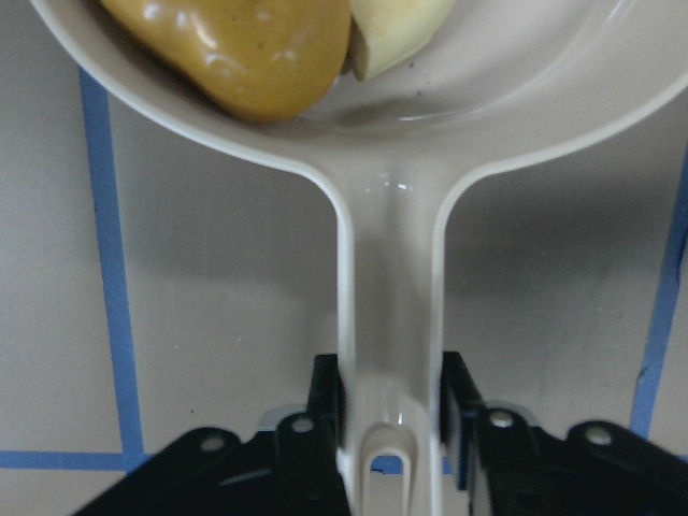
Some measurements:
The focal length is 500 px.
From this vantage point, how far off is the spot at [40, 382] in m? 0.223 m
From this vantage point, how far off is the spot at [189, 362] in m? 0.223 m
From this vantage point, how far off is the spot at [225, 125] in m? 0.148 m
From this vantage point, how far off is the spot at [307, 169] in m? 0.137 m
